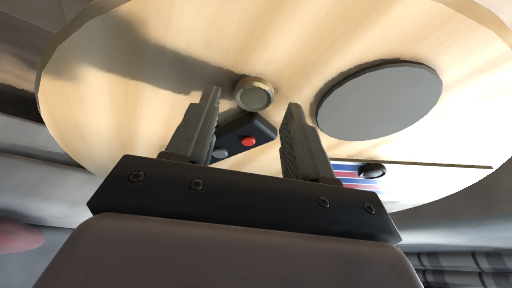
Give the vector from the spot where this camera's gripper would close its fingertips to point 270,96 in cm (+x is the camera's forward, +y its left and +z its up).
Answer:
(-0.4, -1.4, 1.0)

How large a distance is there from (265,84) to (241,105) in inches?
1.11

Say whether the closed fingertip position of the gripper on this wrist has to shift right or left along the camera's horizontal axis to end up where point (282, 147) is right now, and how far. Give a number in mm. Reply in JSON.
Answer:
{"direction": "right", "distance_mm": 22}

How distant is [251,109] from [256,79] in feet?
0.09

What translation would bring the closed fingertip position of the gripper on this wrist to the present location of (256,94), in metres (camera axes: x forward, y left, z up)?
(-0.005, -0.003, 0.011)

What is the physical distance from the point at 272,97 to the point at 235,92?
0.03 metres

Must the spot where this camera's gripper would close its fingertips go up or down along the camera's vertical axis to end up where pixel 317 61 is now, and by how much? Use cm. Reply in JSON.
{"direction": "up", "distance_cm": 2.9}

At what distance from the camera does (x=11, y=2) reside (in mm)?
494

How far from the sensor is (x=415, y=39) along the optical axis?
11.4 centimetres

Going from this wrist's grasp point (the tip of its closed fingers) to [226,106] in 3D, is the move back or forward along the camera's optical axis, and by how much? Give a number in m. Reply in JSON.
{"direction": "forward", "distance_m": 0.021}

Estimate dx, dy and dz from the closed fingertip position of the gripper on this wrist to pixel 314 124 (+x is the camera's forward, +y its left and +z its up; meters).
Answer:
(0.035, -0.060, -0.008)

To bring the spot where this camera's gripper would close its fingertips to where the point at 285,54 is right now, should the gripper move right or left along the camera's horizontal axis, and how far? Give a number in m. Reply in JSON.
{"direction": "right", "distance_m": 0.022}

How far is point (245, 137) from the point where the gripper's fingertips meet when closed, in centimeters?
3.6

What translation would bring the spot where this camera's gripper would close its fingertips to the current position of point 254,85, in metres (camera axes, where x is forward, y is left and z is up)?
(-0.012, -0.002, 0.016)

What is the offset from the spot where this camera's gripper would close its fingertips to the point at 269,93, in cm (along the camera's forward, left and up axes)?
(-0.7, -1.3, 1.1)

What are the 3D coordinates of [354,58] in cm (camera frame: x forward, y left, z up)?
(12.6, -6.4, 5.6)

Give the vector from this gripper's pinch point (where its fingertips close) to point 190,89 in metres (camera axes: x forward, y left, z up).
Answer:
(0.007, 0.051, 0.018)

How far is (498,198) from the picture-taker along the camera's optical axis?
0.42 meters

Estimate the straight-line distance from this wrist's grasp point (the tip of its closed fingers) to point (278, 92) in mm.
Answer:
26

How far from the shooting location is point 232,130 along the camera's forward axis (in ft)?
0.59
